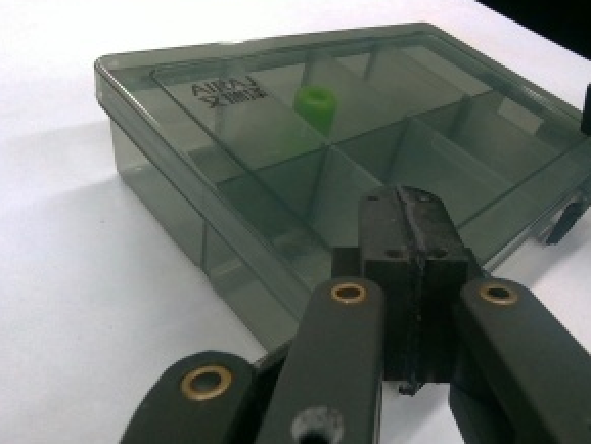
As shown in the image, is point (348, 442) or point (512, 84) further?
point (512, 84)

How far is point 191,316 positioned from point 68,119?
11.6 cm

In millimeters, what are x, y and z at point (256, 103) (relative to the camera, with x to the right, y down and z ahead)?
(-14, -44, 166)

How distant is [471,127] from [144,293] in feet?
0.534

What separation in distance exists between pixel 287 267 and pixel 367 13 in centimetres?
35.8

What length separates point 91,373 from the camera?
0.420 ft

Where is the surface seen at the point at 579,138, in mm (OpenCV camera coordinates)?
(134, -40, 194)

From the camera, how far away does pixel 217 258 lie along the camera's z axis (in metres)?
0.141

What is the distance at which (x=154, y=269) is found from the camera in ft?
0.510

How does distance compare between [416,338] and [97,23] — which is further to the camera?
[97,23]

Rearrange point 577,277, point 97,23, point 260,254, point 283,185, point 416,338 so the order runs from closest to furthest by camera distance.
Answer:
point 416,338 < point 260,254 < point 283,185 < point 577,277 < point 97,23

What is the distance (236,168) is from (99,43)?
0.175m

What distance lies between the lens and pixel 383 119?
0.178 meters

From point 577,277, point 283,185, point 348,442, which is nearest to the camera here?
point 348,442

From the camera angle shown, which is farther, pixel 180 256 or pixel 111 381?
pixel 180 256

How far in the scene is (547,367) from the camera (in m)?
0.053

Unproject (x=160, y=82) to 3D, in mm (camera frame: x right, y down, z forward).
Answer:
(-46, -48, 160)

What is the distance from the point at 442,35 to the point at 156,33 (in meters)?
0.175

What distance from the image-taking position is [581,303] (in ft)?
0.588

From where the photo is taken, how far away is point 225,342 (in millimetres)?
140

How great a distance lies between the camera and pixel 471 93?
23.4 cm

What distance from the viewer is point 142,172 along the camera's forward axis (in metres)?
0.163

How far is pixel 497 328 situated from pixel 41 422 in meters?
0.113
